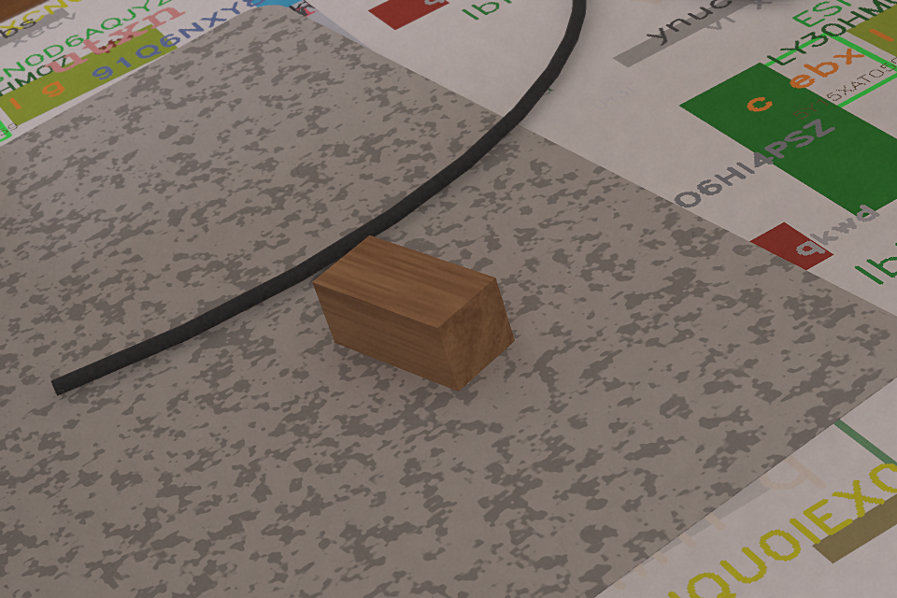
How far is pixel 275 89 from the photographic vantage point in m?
0.75

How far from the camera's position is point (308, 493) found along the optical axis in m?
0.56

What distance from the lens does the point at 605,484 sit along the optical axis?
0.53 meters

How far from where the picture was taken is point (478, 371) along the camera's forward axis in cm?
57.9

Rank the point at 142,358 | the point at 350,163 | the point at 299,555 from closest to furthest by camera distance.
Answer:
1. the point at 299,555
2. the point at 142,358
3. the point at 350,163

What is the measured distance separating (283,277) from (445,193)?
63 mm

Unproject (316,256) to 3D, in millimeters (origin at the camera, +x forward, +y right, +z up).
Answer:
(641, -42, 13)

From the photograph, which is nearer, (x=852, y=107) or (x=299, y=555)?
(x=299, y=555)

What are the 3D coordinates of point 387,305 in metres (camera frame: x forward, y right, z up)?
(0.577, -0.017, -0.002)

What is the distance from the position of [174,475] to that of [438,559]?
96mm

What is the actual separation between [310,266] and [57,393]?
0.09 m

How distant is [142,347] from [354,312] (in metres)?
0.08

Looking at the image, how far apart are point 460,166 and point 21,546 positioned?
0.19 m

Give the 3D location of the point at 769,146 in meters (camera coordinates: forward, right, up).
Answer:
(0.635, 0.100, 0.048)

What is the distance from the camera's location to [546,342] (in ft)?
1.91

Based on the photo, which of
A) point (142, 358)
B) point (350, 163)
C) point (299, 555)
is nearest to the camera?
point (299, 555)

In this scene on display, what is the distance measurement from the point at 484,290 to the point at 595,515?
83 millimetres

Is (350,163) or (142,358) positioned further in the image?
(350,163)

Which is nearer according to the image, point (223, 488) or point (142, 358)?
point (223, 488)

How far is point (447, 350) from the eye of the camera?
56.7 centimetres

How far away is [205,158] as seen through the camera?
72.1cm

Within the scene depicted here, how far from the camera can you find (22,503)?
1.924 feet

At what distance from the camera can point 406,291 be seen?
580mm
